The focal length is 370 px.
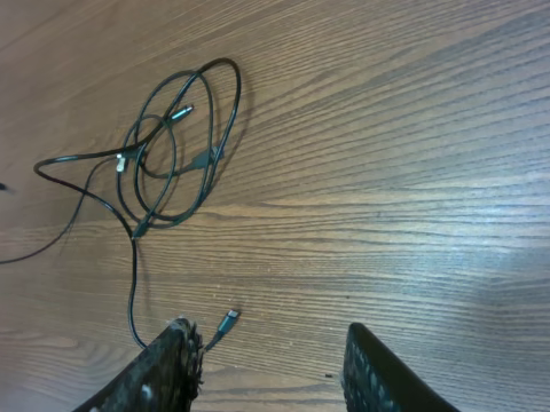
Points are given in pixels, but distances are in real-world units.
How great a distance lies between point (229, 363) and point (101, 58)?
0.478m

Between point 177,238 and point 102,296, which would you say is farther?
point 102,296

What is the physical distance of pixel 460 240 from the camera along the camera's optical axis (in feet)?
0.912

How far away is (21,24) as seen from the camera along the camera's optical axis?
69.1cm

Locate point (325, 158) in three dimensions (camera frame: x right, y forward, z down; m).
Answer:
(0.047, 0.344, -0.044)

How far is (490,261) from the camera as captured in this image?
26.6cm

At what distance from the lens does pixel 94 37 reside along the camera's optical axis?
57.8 centimetres

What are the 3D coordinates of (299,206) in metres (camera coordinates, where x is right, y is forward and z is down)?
(0.023, 0.352, 0.001)

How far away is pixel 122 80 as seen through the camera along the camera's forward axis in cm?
52.6

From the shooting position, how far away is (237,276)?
14.93 inches

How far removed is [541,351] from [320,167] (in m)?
0.215

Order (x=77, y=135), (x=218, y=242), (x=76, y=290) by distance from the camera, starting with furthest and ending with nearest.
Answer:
(x=77, y=135) → (x=76, y=290) → (x=218, y=242)

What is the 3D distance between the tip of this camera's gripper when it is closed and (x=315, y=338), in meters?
0.250

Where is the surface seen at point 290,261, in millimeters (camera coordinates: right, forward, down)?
(15, 350, 52)

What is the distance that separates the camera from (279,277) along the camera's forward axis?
0.354 meters

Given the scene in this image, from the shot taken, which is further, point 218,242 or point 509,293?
point 218,242

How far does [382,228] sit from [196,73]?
0.948 feet

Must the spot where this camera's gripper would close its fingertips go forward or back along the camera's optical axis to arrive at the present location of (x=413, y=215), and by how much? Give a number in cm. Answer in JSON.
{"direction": "forward", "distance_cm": 20.3}

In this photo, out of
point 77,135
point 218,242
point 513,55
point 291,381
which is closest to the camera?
point 513,55

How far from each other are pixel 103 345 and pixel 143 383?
0.481m

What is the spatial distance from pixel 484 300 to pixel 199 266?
0.894ft

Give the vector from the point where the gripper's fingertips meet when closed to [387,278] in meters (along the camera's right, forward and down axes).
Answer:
(0.092, 0.207, 0.025)

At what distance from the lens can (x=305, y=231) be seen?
13.63 inches

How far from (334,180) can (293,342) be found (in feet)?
0.500

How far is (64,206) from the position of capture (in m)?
0.561

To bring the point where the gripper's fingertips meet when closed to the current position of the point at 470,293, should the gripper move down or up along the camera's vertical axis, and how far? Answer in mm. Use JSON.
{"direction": "down", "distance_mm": 30}

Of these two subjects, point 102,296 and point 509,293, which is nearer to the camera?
point 509,293
